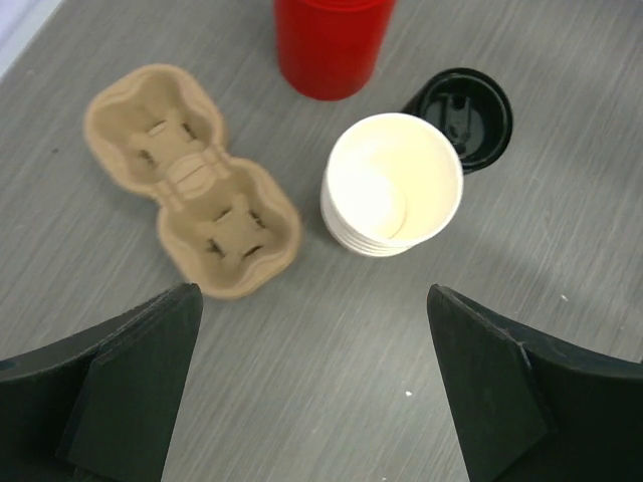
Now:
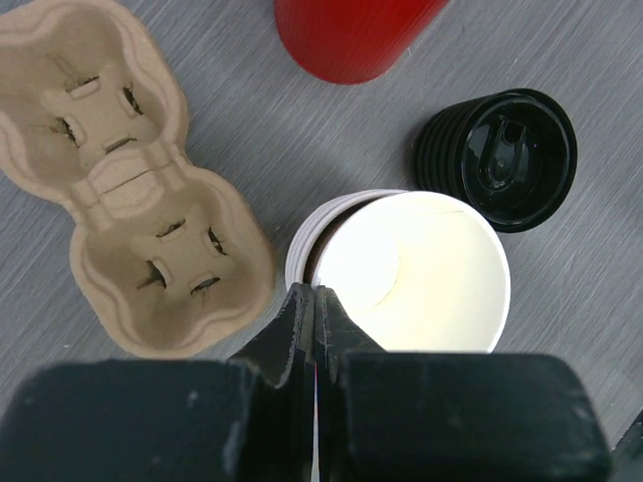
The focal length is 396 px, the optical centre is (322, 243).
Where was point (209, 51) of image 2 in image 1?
[236, 95]
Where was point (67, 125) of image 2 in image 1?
[148, 153]
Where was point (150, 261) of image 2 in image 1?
[210, 239]
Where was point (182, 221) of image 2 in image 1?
[230, 207]
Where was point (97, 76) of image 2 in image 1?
[165, 119]
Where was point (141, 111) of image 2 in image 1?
[194, 136]
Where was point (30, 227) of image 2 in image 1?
[124, 232]
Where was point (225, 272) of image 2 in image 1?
[265, 240]
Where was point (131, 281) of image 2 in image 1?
[199, 247]
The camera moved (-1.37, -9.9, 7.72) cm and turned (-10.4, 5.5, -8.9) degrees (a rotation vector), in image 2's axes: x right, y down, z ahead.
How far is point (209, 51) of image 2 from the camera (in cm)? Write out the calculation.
Match in image 1: (236, 95)
Lens distortion: small
With the camera's turn undone = (236, 95) rotated by (10.4, -5.5, 8.9) degrees = (218, -15)
Parallax in y = -15 - 51 = -66 px
Pixels from centre = -15 - 243 = -258 px
Depth = (focal length * move down - pixels from centre * move ahead) / parallax = (396 * (-9.9) - (-258) * 7.72) / (-66) = (-3920.4 - (-1991.76)) / (-66) = -1928.64 / (-66) = 29.2 cm
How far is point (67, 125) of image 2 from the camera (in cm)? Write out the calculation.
Match in image 1: (148, 153)
Lens distortion: small
With the camera's turn undone = (148, 153) rotated by (10.4, -5.5, 8.9) degrees = (111, 34)
Parallax in y = 34 - 125 = -91 px
Pixels from centre = 34 - 243 = -209 px
Depth = (focal length * move down - pixels from centre * move ahead) / parallax = (396 * (-9.9) - (-209) * 7.72) / (-91) = (-3920.4 - (-1613.48)) / (-91) = -2306.92 / (-91) = 25.4 cm
